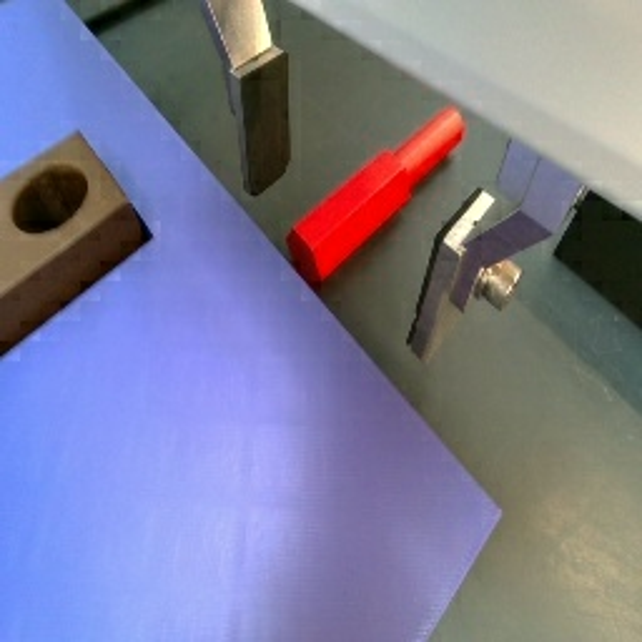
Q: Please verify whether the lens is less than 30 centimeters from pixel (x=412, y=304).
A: Yes
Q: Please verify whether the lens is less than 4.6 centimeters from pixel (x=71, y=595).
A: No
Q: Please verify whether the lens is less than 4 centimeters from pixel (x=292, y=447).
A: No
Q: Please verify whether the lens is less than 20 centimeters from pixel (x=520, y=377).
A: Yes
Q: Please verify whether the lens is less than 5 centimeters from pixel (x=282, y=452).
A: No
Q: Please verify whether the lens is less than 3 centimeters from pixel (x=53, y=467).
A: No
